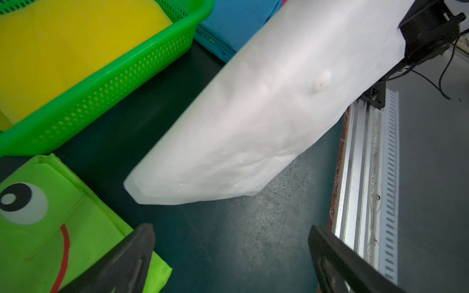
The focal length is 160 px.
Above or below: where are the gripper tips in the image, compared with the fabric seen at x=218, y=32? Below.
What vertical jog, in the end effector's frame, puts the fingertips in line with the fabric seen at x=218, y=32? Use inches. 4.9in up.
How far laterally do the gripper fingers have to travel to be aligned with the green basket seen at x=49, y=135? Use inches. 8.3in left.
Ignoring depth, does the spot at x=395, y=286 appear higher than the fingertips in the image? No.
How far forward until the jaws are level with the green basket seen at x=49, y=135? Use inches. 4.3in.
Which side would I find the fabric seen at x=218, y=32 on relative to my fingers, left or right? Left.
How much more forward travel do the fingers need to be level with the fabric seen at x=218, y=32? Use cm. 30.7cm.
